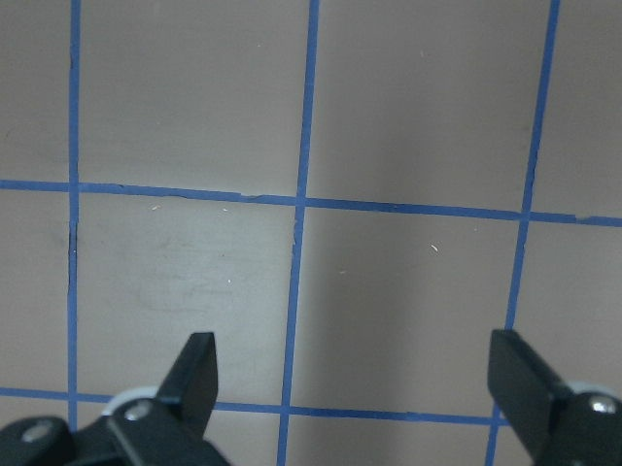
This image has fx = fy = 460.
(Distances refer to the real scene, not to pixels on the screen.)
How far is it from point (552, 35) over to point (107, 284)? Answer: 53.4 centimetres
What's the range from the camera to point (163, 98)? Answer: 46.7 centimetres
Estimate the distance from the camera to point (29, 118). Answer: 46.9 centimetres
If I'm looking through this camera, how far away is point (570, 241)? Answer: 48.8 centimetres
